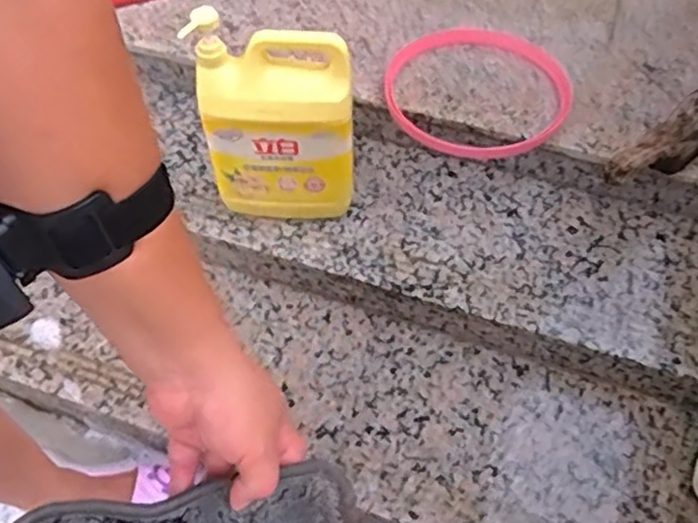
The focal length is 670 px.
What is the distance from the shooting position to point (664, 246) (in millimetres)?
844

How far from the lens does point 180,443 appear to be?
1.360 ft

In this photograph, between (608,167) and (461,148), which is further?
(461,148)

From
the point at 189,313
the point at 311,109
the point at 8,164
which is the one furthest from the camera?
the point at 311,109

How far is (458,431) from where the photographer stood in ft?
2.60

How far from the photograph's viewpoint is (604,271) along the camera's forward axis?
829 mm

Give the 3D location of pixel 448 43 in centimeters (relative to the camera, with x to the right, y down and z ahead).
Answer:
(14.4, -31.6, 97.6)

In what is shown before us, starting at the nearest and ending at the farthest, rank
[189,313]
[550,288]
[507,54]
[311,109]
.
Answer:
1. [189,313]
2. [311,109]
3. [550,288]
4. [507,54]

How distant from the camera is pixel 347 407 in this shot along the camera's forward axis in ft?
2.68

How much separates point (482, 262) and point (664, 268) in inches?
8.70

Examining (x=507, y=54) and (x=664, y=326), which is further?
(x=507, y=54)

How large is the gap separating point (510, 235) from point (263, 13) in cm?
51.6

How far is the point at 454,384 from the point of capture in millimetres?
827

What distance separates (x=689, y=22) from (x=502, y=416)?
2.132ft

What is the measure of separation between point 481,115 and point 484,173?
81 millimetres

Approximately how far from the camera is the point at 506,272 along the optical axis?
84.2cm

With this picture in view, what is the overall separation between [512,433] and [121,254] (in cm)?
59.5

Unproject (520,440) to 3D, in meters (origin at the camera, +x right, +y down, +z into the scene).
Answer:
(0.199, 0.208, 0.781)

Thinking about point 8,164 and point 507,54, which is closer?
point 8,164

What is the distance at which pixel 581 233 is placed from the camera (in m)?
0.87

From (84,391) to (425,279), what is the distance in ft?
1.45

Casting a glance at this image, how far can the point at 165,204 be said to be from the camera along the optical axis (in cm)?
33.3

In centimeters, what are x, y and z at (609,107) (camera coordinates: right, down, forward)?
(34.9, -20.6, 89.9)
